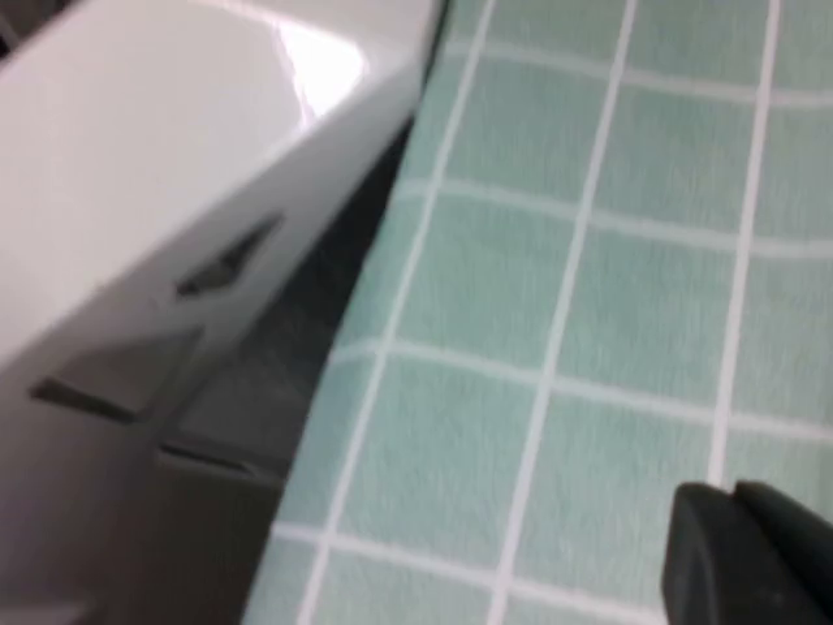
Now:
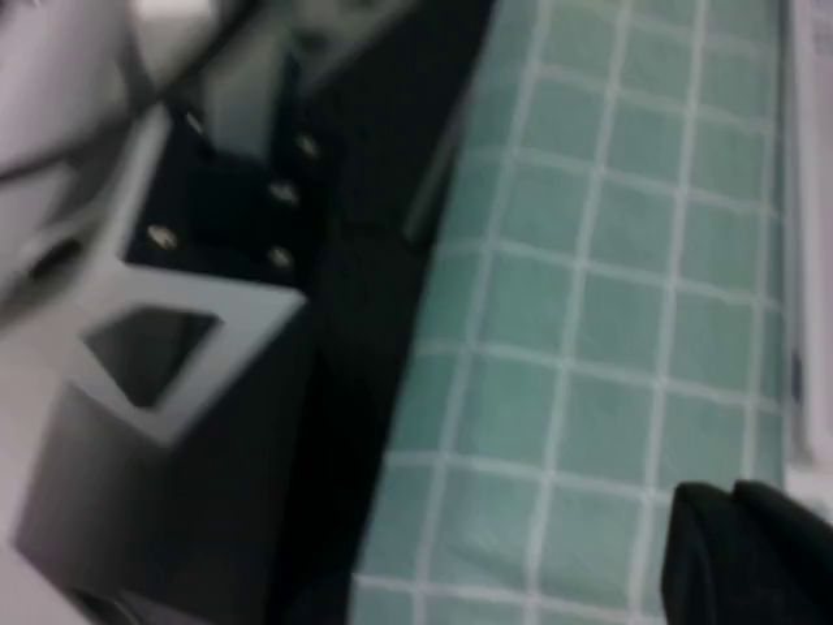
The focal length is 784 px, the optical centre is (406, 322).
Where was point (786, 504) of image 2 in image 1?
on the gripper
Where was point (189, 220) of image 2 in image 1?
out of view
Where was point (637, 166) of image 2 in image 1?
out of view
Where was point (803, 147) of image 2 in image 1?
out of view
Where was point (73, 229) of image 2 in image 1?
out of view
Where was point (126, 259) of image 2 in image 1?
out of view
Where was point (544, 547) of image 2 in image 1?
out of view
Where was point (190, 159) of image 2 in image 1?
out of view
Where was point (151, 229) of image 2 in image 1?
out of view
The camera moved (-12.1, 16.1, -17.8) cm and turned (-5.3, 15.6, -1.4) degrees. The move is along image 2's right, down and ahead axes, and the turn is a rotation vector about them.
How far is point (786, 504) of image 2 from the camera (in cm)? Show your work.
Match in image 1: it moves with the camera, so can't triangulate
Depth ~ 10.5 cm
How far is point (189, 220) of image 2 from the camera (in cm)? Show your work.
Match in image 1: out of view, so can't triangulate
Depth ~ 27.3 cm
